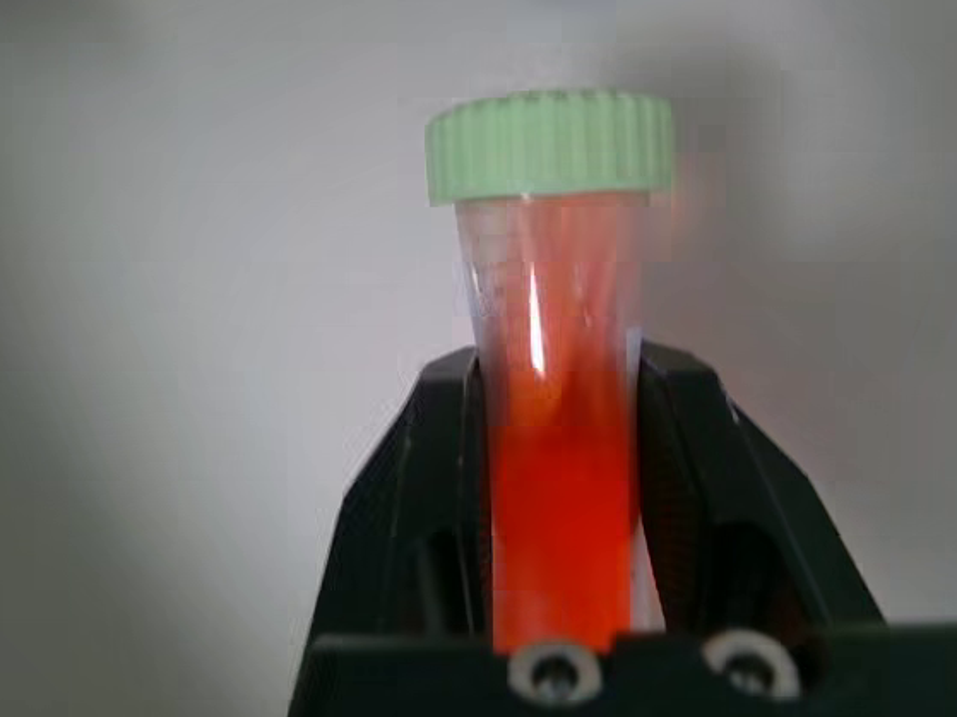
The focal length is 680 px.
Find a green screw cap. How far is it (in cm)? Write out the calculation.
Position in the image: (546, 142)
Opposite edges: (427, 151), (673, 135)
Size in pixels = sqrt((673 - 427)^2 + (151 - 135)^2) = 247 px
True size: about 3.2 cm
Depth = focal length * true size / size in pixels = 680 * 3.2 / 247 = 8.8 cm
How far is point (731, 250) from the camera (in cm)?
13.6
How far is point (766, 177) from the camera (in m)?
0.14
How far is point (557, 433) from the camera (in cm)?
8.8
